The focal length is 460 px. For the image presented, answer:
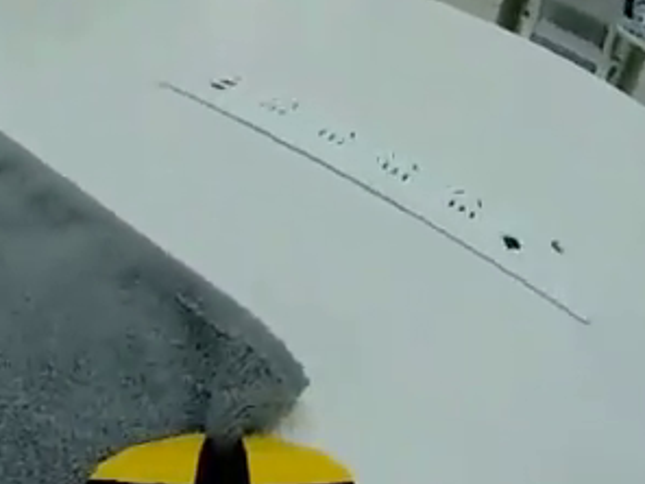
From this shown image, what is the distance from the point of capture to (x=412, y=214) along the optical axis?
0.735 ft

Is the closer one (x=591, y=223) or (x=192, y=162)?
(x=192, y=162)

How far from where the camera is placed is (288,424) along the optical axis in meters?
0.132

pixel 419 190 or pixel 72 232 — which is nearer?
pixel 72 232

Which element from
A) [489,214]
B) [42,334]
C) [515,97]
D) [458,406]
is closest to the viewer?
[42,334]

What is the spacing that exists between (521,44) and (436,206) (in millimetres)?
530

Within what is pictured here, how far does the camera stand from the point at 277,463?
0.095 m

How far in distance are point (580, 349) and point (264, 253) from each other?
149 millimetres

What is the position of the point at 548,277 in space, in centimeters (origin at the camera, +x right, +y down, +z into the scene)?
(11.5, 1.8, 21.4)

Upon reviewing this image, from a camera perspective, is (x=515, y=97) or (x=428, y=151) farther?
(x=515, y=97)

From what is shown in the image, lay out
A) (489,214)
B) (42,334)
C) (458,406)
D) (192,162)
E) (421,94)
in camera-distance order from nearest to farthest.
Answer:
(42,334) → (458,406) → (192,162) → (489,214) → (421,94)

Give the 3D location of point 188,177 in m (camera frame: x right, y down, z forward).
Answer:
(-0.061, -0.030, 0.207)

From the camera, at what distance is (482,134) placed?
1.038ft

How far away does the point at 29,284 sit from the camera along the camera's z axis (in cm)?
13.3

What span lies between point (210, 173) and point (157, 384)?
11.8 cm

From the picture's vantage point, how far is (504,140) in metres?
0.320

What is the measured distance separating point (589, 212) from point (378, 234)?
174mm

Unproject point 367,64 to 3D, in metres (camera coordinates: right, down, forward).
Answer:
(0.042, -0.146, 0.367)

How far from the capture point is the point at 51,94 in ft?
0.788

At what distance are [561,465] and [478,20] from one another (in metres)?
0.685

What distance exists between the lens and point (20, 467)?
9.2cm

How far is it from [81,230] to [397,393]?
0.128 meters

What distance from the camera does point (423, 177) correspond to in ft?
0.824
